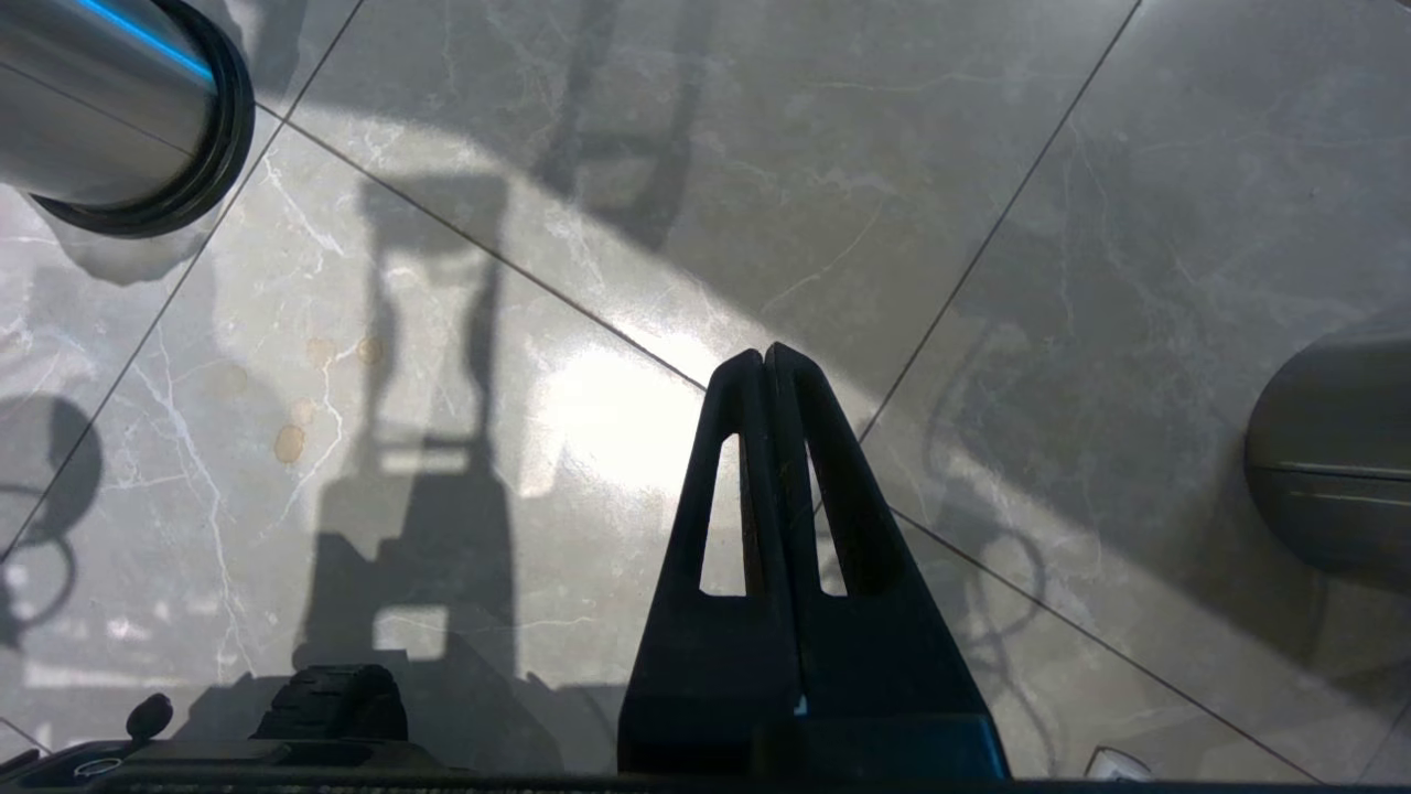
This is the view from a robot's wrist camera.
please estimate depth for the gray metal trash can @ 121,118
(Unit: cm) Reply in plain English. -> The gray metal trash can @ 121,118 sits about 54.4 centimetres away.
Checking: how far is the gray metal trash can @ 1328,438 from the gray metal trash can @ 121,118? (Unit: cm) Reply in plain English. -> ~95.8 centimetres
